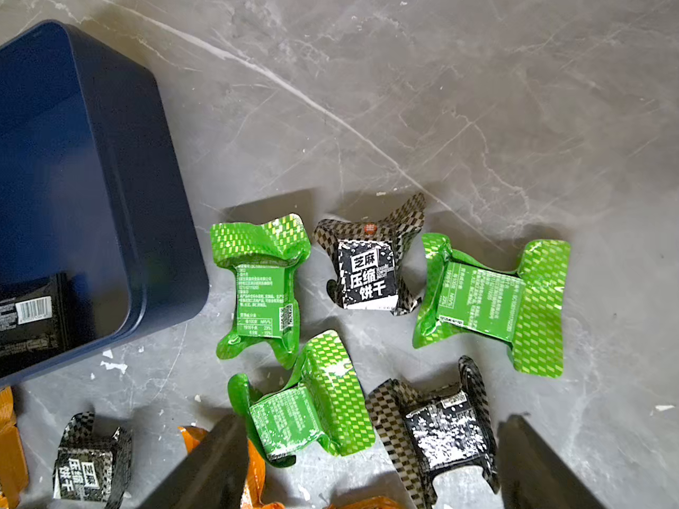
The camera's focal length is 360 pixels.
[INFO] sensor-to-shallow navy blue storage box located at 28,180 distance: 11.4 inches.
[INFO] the patterned black packet located at 435,430 side-to-side offset relative to the gripper: Right: 1.5 inches.
[INFO] end effector tip to the green packet located at 505,306 distance: 4.9 inches.
